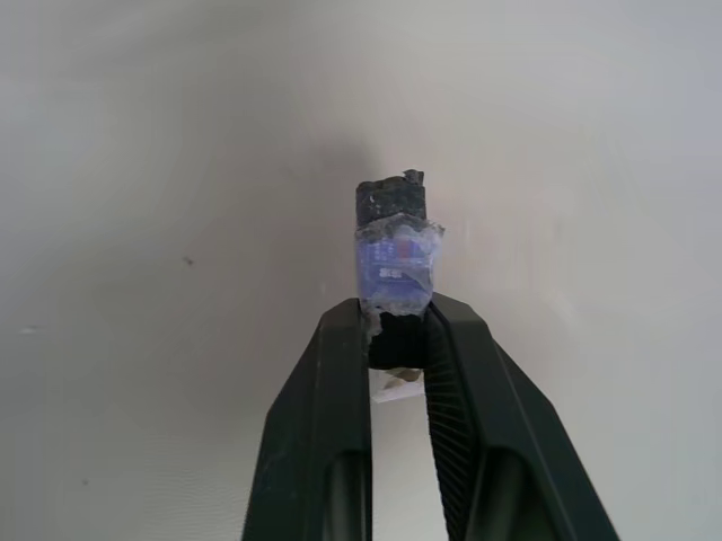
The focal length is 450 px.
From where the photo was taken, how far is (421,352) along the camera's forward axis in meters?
0.09

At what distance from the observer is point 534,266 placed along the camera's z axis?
0.12 meters

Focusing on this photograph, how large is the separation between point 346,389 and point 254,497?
0.73 inches

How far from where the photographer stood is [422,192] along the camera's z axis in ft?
0.30

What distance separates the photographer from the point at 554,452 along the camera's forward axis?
0.06 meters

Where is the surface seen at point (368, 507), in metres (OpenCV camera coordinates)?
(0.002, 0.033, 0.062)

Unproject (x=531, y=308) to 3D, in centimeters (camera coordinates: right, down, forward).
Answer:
(4.8, 1.0, 12.1)

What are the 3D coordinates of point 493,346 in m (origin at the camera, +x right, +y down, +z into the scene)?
(0.022, 0.012, 0.071)

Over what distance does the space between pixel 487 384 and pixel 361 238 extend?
36mm

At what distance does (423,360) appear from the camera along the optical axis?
86 millimetres

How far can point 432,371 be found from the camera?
0.08 meters

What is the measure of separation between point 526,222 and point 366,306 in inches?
2.55

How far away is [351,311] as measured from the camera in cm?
8.4

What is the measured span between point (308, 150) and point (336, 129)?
11mm

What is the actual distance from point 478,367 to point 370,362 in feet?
0.08

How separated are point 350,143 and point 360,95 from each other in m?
0.02

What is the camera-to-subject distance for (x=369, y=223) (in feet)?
0.29

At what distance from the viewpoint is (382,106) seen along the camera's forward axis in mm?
131
